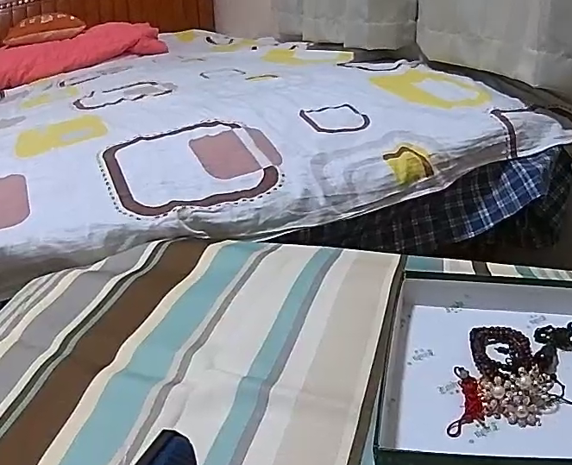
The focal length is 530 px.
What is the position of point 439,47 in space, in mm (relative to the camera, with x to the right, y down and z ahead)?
(355, -463, 1212)

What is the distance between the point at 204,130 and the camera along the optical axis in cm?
86.0

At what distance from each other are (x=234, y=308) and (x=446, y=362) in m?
0.20

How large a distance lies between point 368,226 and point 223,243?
0.929 feet

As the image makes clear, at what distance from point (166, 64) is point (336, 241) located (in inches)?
44.61

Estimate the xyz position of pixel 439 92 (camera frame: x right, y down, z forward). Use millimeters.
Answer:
(310, -298, 1055)

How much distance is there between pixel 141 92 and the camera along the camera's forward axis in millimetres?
1211

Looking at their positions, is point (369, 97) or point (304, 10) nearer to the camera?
point (369, 97)

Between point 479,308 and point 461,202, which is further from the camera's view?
point 461,202

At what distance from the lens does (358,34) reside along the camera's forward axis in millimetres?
1392

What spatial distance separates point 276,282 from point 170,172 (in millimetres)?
312

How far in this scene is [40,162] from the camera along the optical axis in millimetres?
769

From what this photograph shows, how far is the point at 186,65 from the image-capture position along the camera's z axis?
159.0 cm

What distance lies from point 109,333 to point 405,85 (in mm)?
851

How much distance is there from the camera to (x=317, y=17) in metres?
1.55

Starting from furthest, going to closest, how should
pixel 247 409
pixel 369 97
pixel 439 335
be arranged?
1. pixel 369 97
2. pixel 439 335
3. pixel 247 409

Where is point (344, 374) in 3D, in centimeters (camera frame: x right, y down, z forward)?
(4.3, 10.7, 39.0)

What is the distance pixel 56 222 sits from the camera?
0.63 m

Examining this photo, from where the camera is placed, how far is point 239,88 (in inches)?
45.30

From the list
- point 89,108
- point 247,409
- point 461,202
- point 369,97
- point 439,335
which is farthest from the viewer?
point 89,108

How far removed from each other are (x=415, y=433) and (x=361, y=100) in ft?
2.53

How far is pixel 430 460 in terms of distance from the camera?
271mm

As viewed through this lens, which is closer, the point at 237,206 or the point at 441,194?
the point at 237,206
